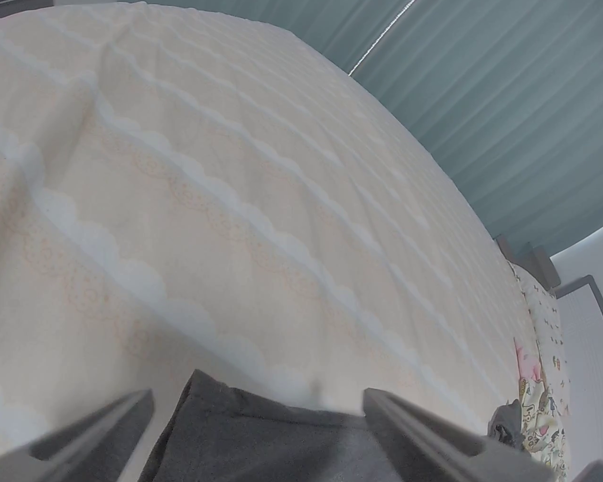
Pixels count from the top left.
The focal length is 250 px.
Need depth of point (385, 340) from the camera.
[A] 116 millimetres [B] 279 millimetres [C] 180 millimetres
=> C
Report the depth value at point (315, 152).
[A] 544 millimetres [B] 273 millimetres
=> B
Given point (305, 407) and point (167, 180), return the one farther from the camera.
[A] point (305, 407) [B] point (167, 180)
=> B
